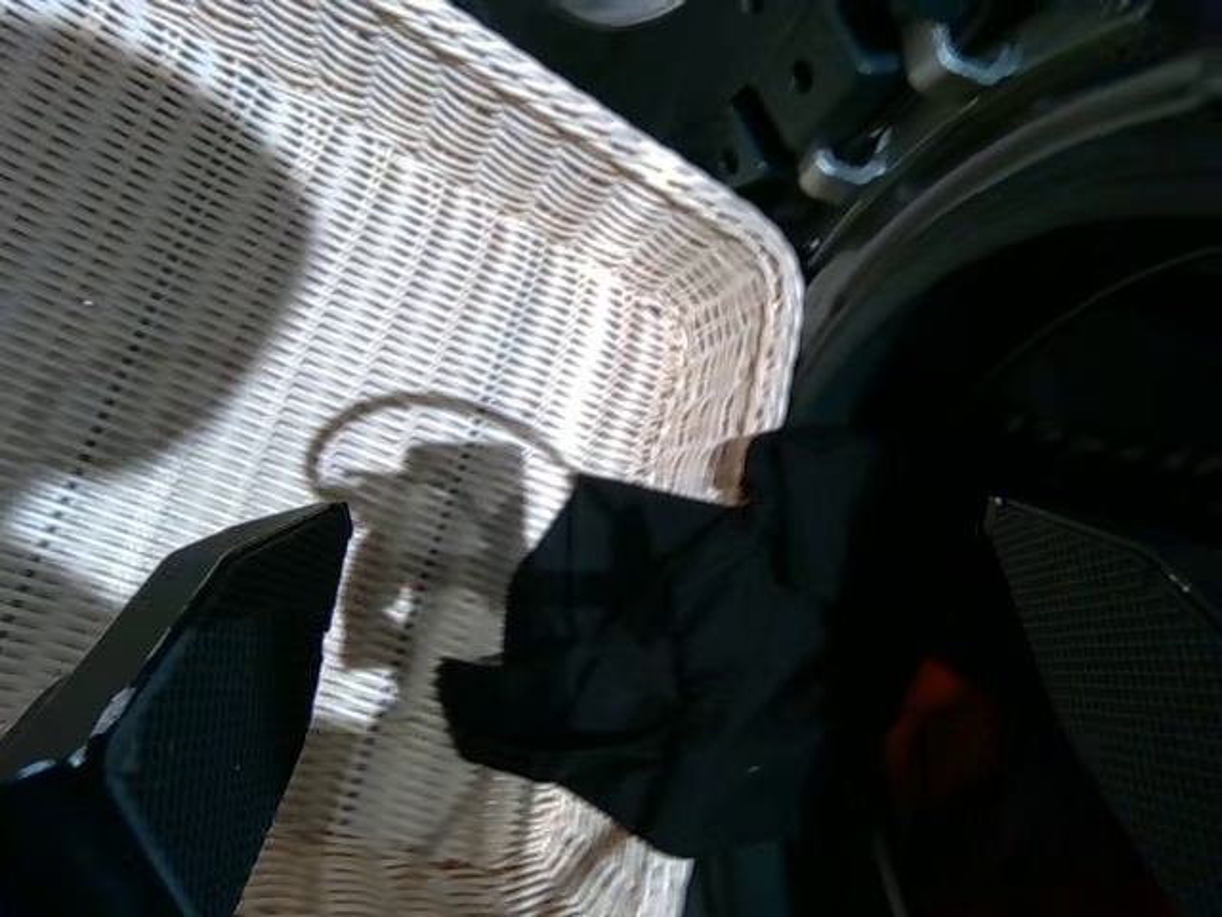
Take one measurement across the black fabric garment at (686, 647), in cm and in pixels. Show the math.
Physical size ~ 15.9 cm
Endpoints: (609, 814), (788, 430)
Size in pixels = sqrt((788 - 609)**2 + (814 - 430)**2) = 424 px
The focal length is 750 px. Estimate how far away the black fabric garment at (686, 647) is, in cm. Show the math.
Distance from the camera = focal length * physical size / size in pixels = 750 * 15.9 / 424 = 28.1 cm
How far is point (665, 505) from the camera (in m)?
0.29
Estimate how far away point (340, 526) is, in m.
0.10
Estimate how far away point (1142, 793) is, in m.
0.08
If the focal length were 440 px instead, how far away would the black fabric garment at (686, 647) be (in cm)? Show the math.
Distance from the camera = focal length * physical size / size in pixels = 440 * 15.9 / 424 = 16.5 cm
